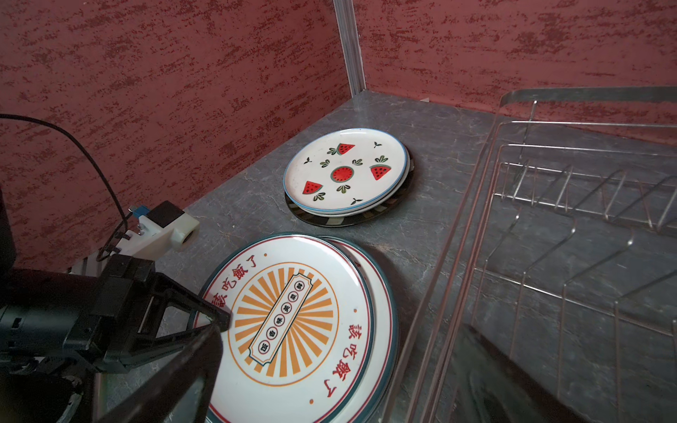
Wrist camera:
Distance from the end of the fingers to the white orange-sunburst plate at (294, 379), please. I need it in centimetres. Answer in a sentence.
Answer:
The gap between the jaw tips and the white orange-sunburst plate at (294, 379) is about 16.6 cm.
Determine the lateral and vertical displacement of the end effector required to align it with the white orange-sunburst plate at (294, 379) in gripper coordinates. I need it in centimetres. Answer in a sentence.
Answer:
The alignment correction needed for the white orange-sunburst plate at (294, 379) in the end effector's frame is 3.5 cm to the left and 14.7 cm down.
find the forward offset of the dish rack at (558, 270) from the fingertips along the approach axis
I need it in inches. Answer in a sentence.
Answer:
Along the tool axis, the dish rack at (558, 270) sits beyond the tool tip by 5.0 in.
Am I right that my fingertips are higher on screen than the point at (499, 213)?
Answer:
No.
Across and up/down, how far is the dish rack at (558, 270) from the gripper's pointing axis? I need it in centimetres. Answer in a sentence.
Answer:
The in-plane displacement from the gripper axis to the dish rack at (558, 270) amounts to 23.4 cm to the right and 7.9 cm down.
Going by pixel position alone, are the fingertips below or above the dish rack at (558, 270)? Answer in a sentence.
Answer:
In the photo, the fingertips are below the dish rack at (558, 270).
